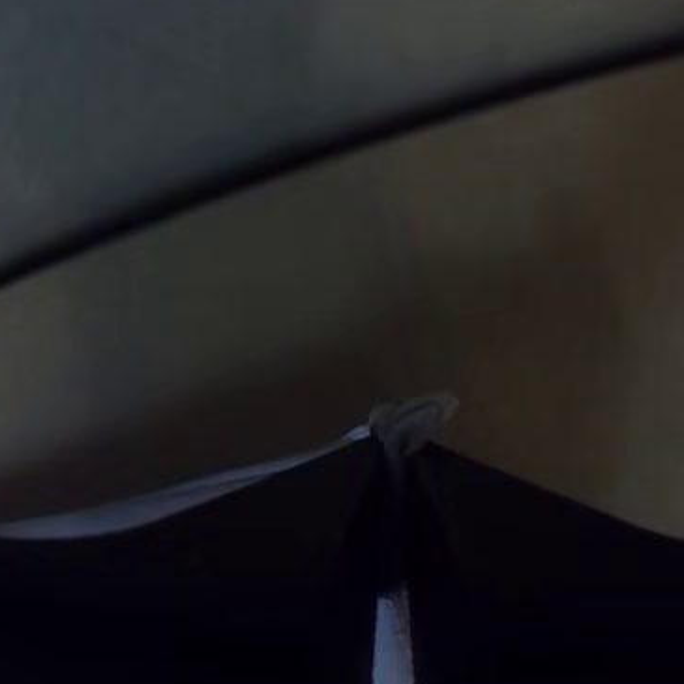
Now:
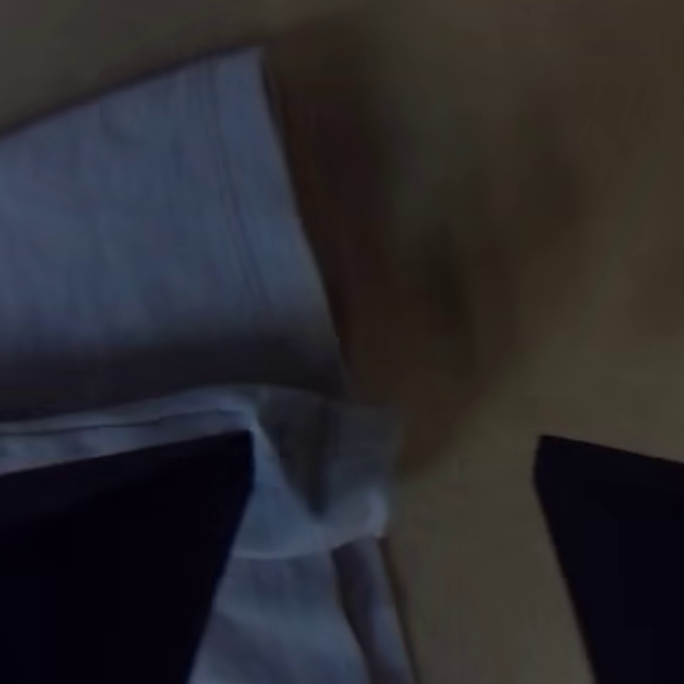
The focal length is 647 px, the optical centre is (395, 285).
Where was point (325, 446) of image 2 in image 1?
moved
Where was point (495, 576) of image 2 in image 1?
out of view
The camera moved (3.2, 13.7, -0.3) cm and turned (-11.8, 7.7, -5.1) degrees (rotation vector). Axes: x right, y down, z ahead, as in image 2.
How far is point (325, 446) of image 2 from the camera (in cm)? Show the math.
Match in image 1: it moved, so can't triangulate
Depth by eye ≈ 11.7 cm
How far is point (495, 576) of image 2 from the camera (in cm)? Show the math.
Match in image 1: out of view, so can't triangulate
Depth by eye ≈ 13.6 cm
